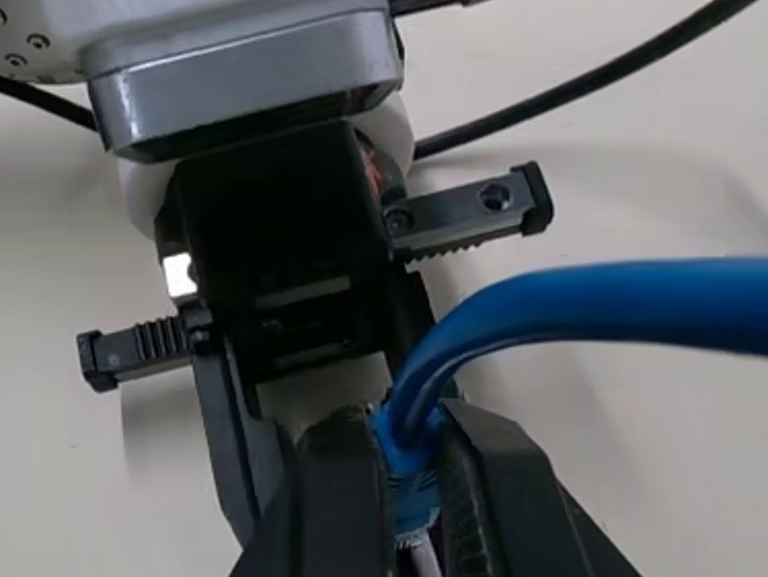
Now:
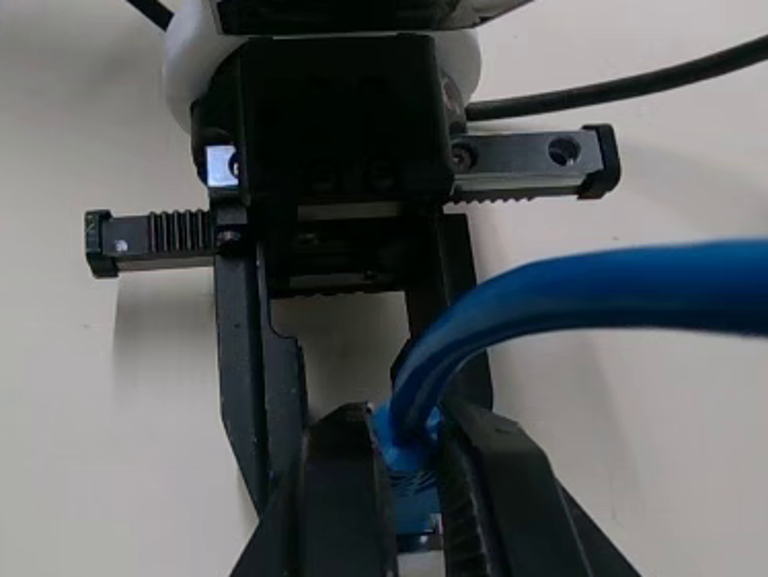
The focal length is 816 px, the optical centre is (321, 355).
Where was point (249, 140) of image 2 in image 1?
[195, 250]
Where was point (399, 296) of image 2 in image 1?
[380, 356]
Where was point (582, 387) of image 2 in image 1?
[567, 402]
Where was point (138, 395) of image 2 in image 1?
[150, 494]
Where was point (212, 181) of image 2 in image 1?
[173, 291]
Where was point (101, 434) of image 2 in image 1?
[122, 538]
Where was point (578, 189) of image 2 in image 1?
[520, 228]
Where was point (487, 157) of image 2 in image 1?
[423, 217]
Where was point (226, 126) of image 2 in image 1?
[179, 238]
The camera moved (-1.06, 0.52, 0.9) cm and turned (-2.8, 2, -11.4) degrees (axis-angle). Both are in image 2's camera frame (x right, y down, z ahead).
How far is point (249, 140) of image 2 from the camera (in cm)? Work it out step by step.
Same point in image 1: (195, 250)
Lens distortion: small
Without the rotation = (195, 250) rotated by (2.8, -2, 11.4) degrees = (192, 183)
Shift in x = 192 - 249 = -57 px
Pixels from centre = 192 - 321 = -129 px
Depth = (focal length * move right - pixels from centre * move ahead) / shift = (816 * (-1.06) - (-129) * 0.9) / (-57) = (-864.96 - (-116.1)) / (-57) = -748.86 / (-57) = 13.1 cm
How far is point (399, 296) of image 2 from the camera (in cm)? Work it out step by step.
Same point in image 1: (380, 356)
Lens distortion: small
Without the rotation = (380, 356) rotated by (2.8, -2, 11.4) degrees = (354, 325)
Shift in x = 354 - 399 = -45 px
Pixels from centre = 354 - 321 = 33 px
Depth = (focal length * move right - pixels from centre * move ahead) / shift = (816 * (-1.06) - 33 * 0.9) / (-45) = (-864.96 - 29.7) / (-45) = -894.66 / (-45) = 19.9 cm
